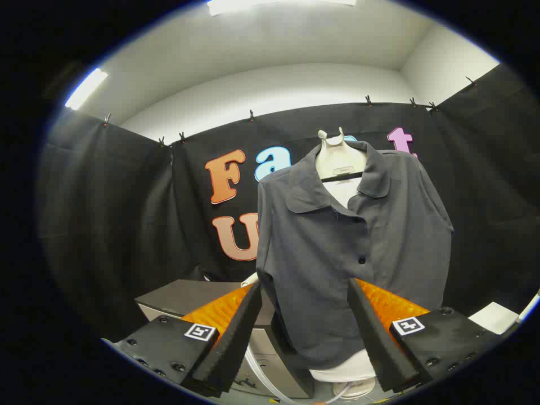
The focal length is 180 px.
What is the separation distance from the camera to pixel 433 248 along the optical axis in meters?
0.27

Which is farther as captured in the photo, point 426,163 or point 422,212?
point 426,163

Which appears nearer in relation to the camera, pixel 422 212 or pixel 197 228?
pixel 422 212

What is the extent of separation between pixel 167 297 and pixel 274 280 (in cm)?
54.9

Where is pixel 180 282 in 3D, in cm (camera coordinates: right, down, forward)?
(-47.9, 44.9, 75.1)

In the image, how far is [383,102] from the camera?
37.27 inches

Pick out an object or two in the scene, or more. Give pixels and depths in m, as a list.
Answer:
- grey shirt [351, 247]: 0.343 m

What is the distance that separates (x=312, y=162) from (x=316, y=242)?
21.0 cm

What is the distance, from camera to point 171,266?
1011 mm

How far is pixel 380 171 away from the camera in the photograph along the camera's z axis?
0.35m

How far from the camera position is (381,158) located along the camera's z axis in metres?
0.36

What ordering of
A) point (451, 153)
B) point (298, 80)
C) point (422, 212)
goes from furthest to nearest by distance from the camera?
point (298, 80) → point (451, 153) → point (422, 212)

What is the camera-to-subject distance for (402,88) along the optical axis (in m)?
0.99

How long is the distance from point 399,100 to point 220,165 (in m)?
1.57

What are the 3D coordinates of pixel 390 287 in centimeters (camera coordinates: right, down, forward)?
(26.2, 22.6, 29.8)

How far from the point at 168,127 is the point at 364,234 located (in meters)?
2.17

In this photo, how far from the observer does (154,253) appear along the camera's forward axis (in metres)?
0.92

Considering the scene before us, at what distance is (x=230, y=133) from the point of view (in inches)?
47.08
